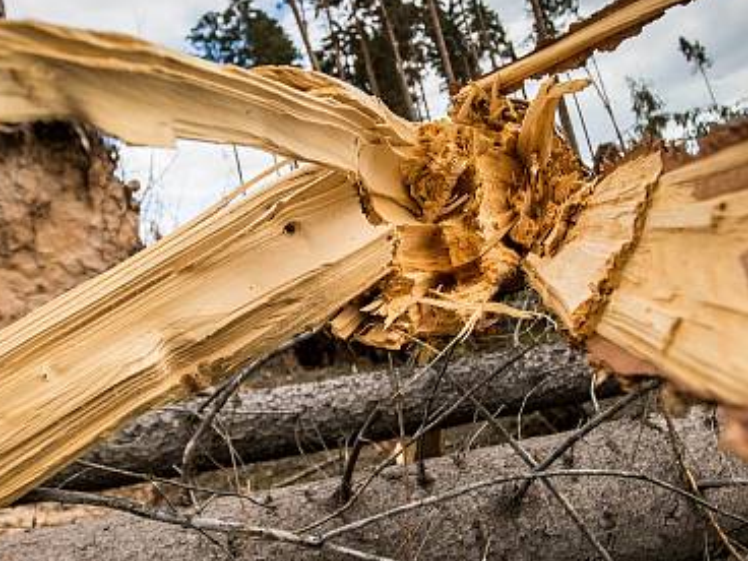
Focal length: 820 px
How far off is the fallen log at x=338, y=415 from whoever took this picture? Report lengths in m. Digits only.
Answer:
2.35
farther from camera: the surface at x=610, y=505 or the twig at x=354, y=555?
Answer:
surface at x=610, y=505
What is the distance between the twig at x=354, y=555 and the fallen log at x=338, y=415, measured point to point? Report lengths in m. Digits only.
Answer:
1.01
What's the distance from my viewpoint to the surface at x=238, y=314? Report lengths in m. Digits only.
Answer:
1.08
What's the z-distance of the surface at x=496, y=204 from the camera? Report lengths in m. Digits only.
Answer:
1.27
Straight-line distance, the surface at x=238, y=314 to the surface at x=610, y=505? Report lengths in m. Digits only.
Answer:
1.00
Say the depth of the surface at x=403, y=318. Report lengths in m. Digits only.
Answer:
1.18
